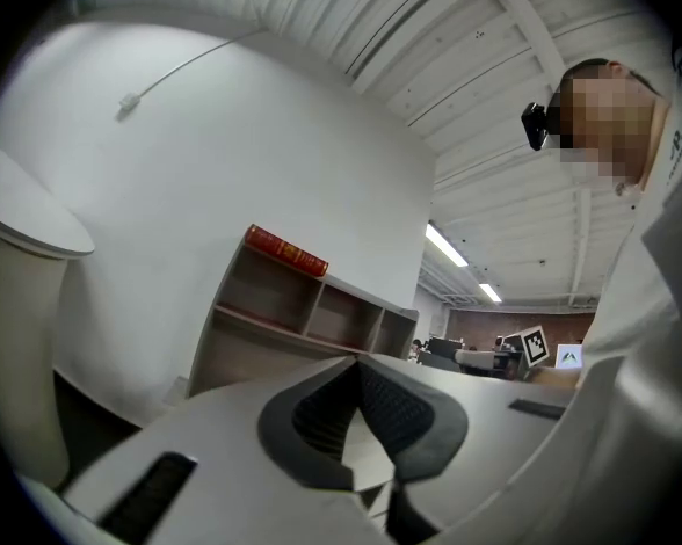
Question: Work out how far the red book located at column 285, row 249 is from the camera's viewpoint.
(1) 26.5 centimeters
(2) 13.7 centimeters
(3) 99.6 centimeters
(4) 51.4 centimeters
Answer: (4) 51.4 centimeters

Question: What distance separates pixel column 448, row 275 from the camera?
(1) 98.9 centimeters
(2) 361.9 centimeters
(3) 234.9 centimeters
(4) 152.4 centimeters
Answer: (2) 361.9 centimeters

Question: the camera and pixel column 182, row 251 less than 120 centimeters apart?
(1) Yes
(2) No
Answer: (1) Yes

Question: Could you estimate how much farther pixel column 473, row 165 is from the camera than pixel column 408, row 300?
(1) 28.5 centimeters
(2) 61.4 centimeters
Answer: (1) 28.5 centimeters

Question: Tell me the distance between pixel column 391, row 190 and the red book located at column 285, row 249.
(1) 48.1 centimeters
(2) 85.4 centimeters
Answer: (2) 85.4 centimeters

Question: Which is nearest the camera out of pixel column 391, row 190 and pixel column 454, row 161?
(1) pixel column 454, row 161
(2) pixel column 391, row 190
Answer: (2) pixel column 391, row 190

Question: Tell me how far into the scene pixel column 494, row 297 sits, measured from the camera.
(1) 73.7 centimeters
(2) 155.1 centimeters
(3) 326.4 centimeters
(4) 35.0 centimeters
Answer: (3) 326.4 centimeters

